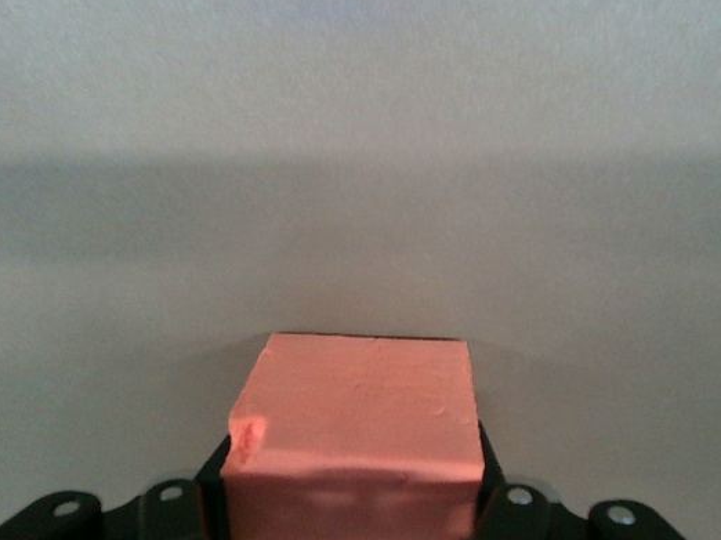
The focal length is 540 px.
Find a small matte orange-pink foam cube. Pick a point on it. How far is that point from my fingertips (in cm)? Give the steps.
Where the fingertips would meet: pixel (360, 461), depth ≈ 16.4 cm
Small matte orange-pink foam cube: pixel (354, 466), depth ≈ 11.6 cm
Ahead = object depth - fingertip depth = 11.6 - 16.4 = -4.8 cm
Right of the fingertips ≈ 0.2 cm
Down from the fingertips ≈ -1.7 cm
Distance = √(ahead² + right² + down²) = √((-4.8)² + 0.2² + (-1.7)²) = 5.1 cm
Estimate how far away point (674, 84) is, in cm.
14.4
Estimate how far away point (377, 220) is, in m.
0.158
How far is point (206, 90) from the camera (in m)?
0.147
